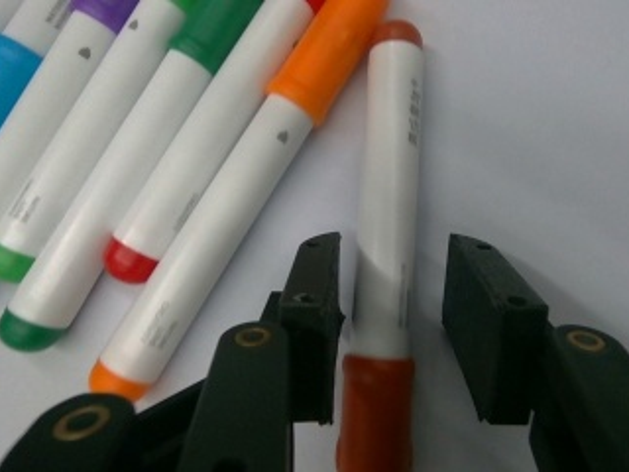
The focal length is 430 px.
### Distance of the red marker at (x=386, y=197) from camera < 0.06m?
no

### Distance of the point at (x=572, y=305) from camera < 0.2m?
yes

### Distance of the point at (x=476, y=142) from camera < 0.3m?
yes

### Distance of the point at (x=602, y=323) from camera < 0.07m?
no

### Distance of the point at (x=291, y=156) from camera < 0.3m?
yes

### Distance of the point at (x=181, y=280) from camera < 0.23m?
yes

